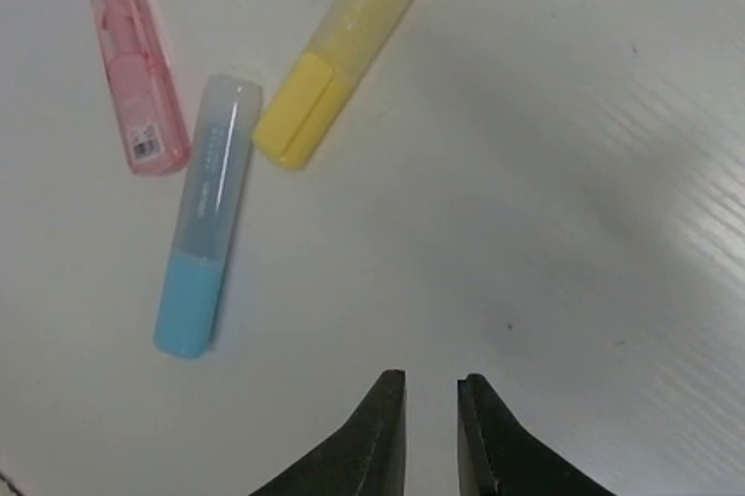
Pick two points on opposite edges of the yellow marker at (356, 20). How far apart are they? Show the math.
True span ≈ 2.3 cm
Edges: (333, 5), (385, 39)
Span in the image = √((385 − 333)² + (39 − 5)²) = 62 px
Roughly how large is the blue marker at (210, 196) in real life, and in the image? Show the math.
True span ≈ 11.7 cm
Edges: (176, 356), (236, 78)
Span in the image = √((236 − 176)² + (356 − 78)²) = 284 px
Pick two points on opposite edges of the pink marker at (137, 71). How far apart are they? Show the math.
True span ≈ 2.5 cm
Edges: (108, 78), (168, 64)
Span in the image = √((168 − 108)² + (78 − 64)²) = 62 px
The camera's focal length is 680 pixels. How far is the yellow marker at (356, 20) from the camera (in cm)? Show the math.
Depth = focal length × true span ÷ span in the image = 680 × 2.3 ÷ 62 = 25.2 cm
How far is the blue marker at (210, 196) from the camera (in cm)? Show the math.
Depth = focal length × true span ÷ span in the image = 680 × 11.7 ÷ 284 = 28.0 cm
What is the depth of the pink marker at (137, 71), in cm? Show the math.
Depth = focal length × true span ÷ span in the image = 680 × 2.5 ÷ 62 = 27.4 cm
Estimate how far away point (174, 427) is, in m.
0.312
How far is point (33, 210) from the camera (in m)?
0.317
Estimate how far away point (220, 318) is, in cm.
29.5
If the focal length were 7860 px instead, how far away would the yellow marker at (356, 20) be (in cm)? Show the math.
Depth = focal length × true span ÷ span in the image = 7860 × 2.3 ÷ 62 = 291.6 cm
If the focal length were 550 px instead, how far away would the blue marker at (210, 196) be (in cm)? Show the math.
Depth = focal length × true span ÷ span in the image = 550 × 11.7 ÷ 284 = 22.7 cm
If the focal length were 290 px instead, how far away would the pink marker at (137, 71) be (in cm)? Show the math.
Depth = focal length × true span ÷ span in the image = 290 × 2.5 ÷ 62 = 11.7 cm
